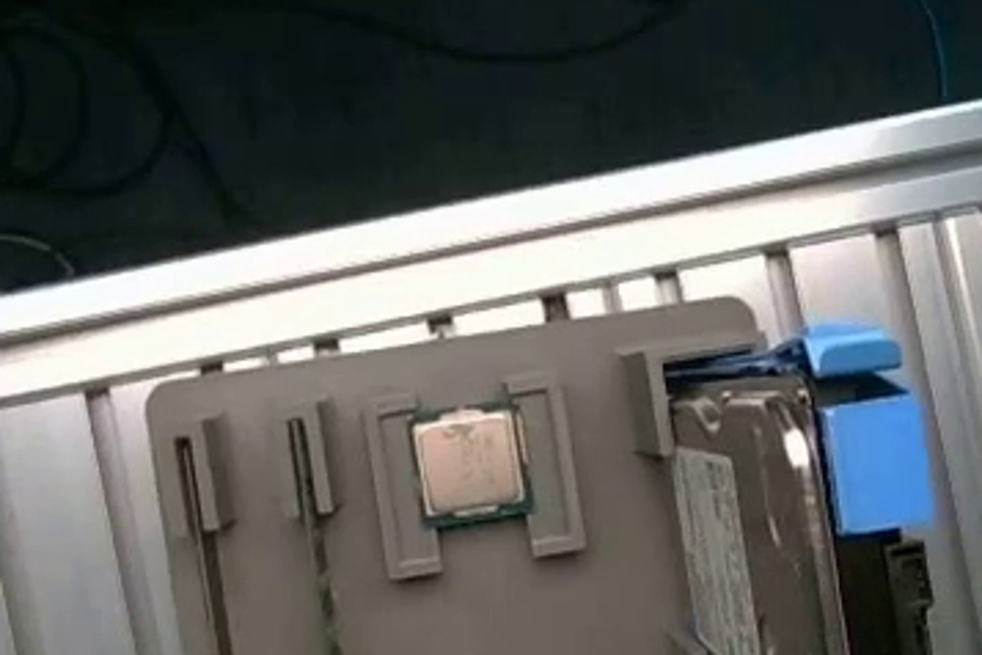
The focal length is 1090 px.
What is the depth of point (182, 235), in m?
1.171
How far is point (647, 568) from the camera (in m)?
0.364
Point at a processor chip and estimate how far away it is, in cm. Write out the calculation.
Position in the image: (471, 444)
Opposite edges: (463, 408), (476, 520)
Apparent span = √((476 − 463)² + (520 − 408)²) = 113 px
True span ≈ 3.7 cm
Distance = focal length × true span ÷ apparent span = 1090 × 3.7 ÷ 113 = 35.7 cm
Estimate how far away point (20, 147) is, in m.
1.175
